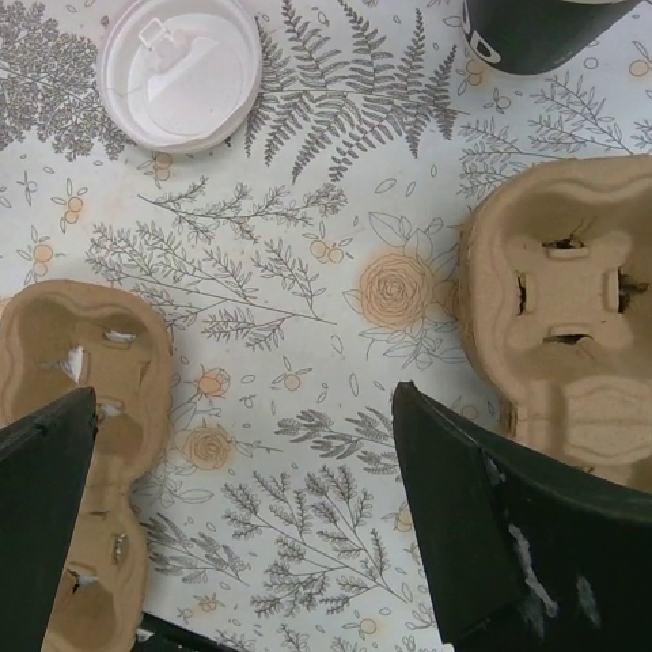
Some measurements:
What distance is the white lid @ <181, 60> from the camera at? The depth is 29.6 centimeters.
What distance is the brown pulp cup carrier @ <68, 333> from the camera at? The depth is 31.8 centimeters.
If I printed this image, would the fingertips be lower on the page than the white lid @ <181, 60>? Yes.
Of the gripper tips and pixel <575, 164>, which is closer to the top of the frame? Pixel <575, 164> is nearer the top of the frame than the gripper tips.
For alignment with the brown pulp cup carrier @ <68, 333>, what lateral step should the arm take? About 10.7 centimeters left.
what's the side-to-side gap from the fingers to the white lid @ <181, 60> 3.8 centimeters left.
